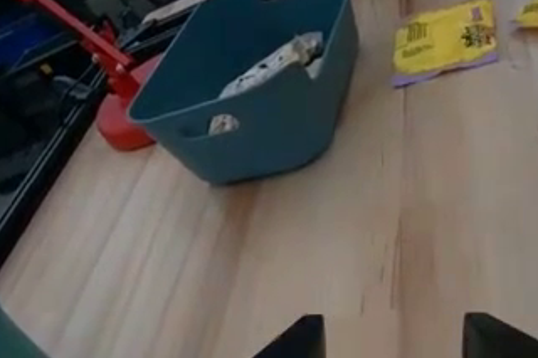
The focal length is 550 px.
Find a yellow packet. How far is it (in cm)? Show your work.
Pixel: (444, 39)
Edge pixels: (394, 54), (495, 27)
Apparent size = √((495 - 394)² + (54 - 27)²) = 105 px
True size ≈ 7.8 cm
Depth = focal length · true size / apparent size = 550 · 7.8 / 105 = 40.9 cm
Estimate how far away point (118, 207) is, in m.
0.480
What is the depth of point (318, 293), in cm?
31.4
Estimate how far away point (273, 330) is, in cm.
31.0
